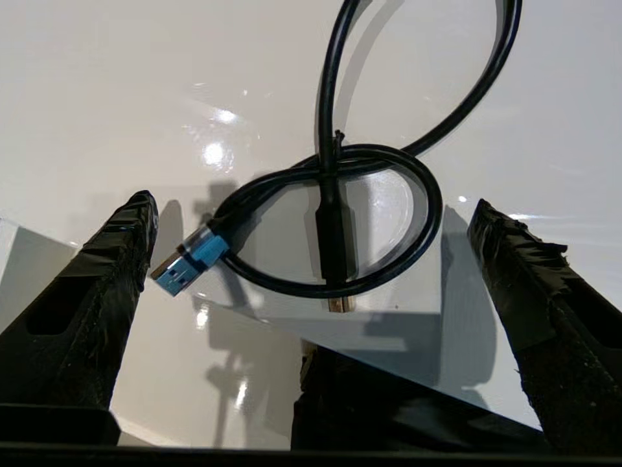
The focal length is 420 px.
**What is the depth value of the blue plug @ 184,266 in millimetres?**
126

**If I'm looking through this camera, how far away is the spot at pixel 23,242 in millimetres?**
216

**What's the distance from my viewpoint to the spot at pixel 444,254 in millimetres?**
142

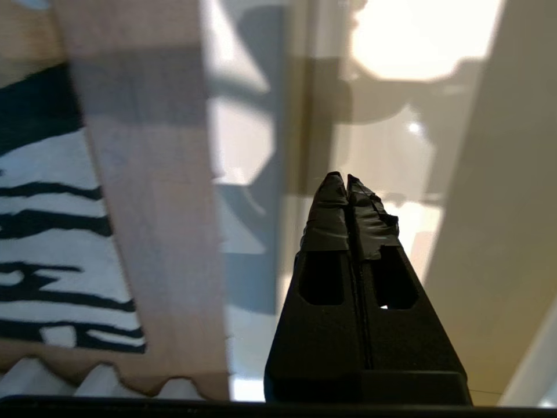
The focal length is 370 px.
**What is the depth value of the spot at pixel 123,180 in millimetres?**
603

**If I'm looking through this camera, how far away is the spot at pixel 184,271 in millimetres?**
684

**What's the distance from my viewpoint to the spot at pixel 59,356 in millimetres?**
854

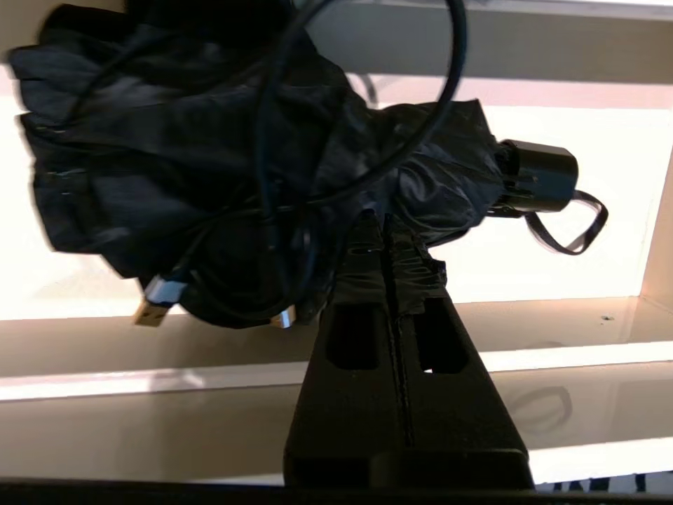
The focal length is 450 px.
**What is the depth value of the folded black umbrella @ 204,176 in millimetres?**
162

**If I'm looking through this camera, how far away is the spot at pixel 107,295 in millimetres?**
256

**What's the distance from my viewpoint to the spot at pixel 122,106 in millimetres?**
160

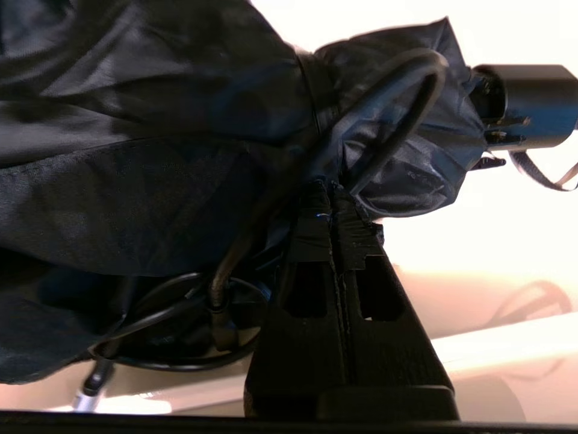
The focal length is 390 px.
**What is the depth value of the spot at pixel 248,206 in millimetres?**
143

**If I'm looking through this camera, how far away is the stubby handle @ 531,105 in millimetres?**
159

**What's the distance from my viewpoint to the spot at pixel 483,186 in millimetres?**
210

